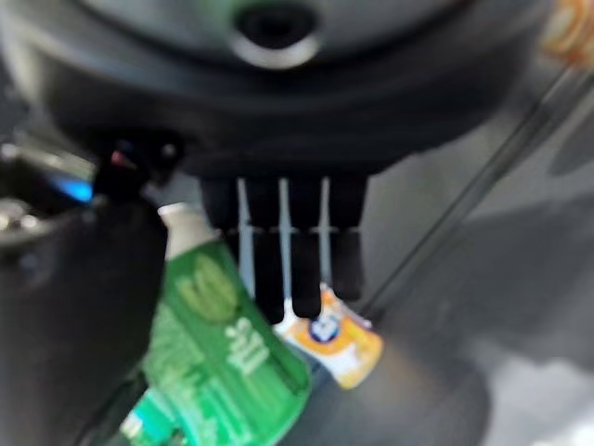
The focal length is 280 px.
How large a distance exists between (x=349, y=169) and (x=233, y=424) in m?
0.089

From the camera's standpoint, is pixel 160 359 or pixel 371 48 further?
pixel 160 359

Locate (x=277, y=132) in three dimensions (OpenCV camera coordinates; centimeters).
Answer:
(-0.4, -2.1, 5.9)

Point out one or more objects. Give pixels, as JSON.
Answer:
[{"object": "green canister", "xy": [224, 353]}]

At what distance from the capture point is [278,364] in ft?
0.324

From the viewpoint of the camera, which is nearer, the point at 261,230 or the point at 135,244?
the point at 135,244

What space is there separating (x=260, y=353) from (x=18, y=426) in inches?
2.41

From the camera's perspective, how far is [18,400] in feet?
0.169

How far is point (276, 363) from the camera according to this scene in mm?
98

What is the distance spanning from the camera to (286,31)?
43mm

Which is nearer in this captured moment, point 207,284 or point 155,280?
point 155,280

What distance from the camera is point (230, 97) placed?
49 mm

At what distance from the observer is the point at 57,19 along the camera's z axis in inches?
1.50

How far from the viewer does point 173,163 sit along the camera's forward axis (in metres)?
0.068

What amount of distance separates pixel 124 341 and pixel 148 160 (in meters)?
0.042

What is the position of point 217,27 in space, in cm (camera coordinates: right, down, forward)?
(-1.1, -3.0, 4.1)

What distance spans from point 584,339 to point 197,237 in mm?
117

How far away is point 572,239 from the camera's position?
10.5 centimetres
